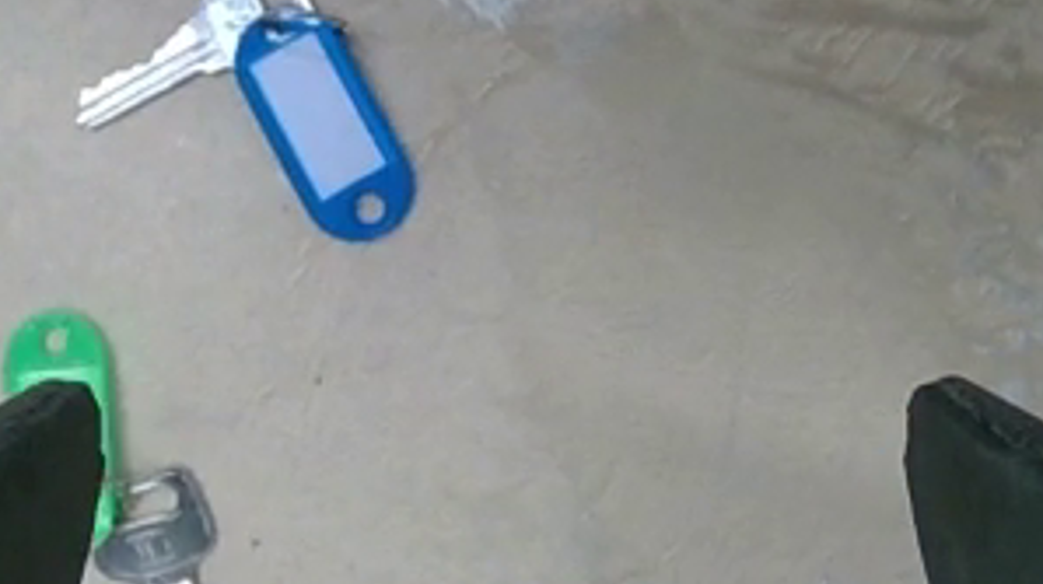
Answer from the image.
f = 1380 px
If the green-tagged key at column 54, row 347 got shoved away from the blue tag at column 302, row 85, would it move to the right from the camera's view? no
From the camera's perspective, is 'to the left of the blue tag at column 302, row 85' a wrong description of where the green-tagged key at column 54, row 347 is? no
